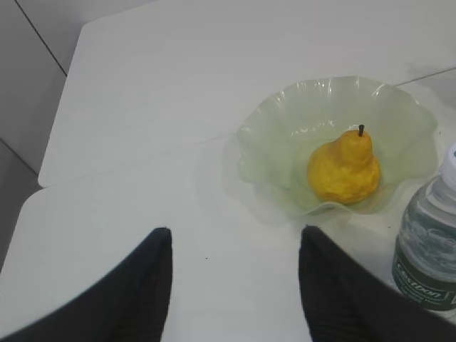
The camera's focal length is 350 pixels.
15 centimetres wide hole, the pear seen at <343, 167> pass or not Yes
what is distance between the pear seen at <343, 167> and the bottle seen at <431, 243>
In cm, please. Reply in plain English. My estimate is 12.9 centimetres.
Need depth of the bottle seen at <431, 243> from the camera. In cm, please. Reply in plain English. That's 23.1 centimetres.
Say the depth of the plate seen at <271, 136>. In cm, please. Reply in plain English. 45.7 centimetres or so.
